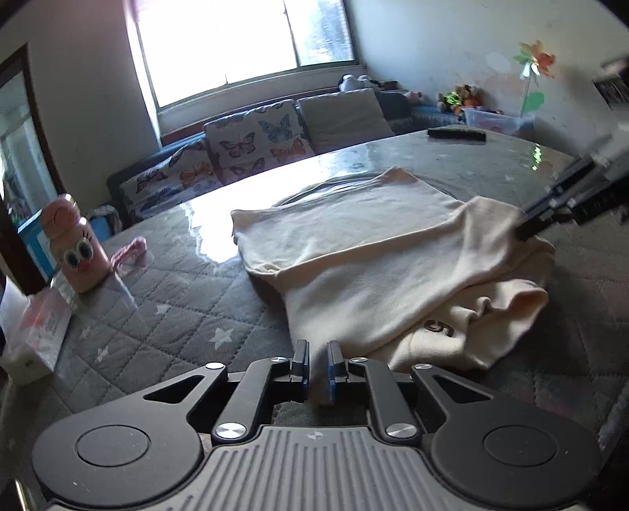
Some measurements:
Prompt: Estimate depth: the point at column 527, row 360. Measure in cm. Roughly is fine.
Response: About 16 centimetres.

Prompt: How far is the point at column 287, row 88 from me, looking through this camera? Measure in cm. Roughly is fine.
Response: The depth is 229 centimetres.

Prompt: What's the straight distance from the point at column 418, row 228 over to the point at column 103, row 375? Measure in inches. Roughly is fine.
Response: The distance is about 15 inches.

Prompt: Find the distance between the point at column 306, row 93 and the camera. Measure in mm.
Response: About 2242 millimetres.

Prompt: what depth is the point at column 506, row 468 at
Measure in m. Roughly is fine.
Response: The camera is 0.04 metres from the point at column 506, row 468.

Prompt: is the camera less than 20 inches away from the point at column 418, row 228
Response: Yes.

